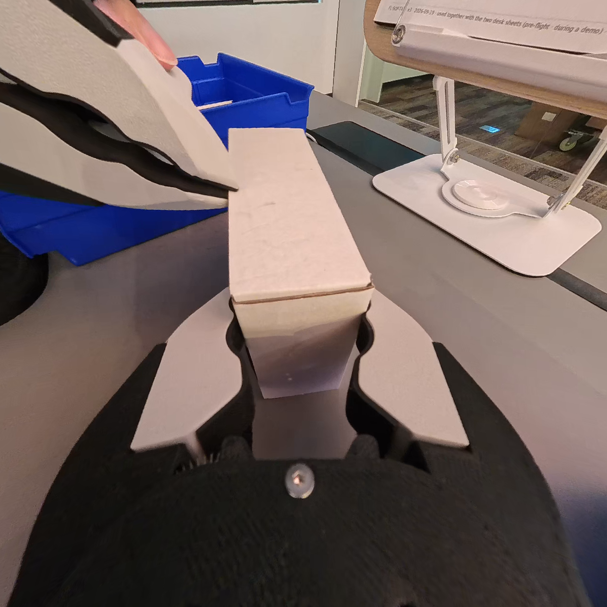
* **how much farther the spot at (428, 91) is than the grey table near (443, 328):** 311.2 cm.
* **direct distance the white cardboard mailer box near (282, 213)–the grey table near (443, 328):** 16.4 cm.
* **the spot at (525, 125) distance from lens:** 229.2 cm.
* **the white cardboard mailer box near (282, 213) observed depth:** 11.2 cm.
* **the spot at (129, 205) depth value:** 11.5 cm.
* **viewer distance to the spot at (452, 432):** 6.3 cm.
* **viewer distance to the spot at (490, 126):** 253.3 cm.
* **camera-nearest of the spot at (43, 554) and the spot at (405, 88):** The spot at (43, 554).
